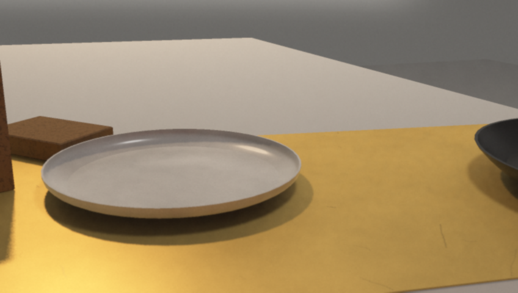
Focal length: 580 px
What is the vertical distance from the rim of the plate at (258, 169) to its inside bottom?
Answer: 0.4 inches
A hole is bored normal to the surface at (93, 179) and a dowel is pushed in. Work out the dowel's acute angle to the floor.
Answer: 90 degrees
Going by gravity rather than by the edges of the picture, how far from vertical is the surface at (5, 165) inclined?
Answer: 0 degrees
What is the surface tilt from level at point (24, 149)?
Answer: 90 degrees
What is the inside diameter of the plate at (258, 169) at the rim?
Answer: 5.9 inches
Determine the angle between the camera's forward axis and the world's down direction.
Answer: 74 degrees
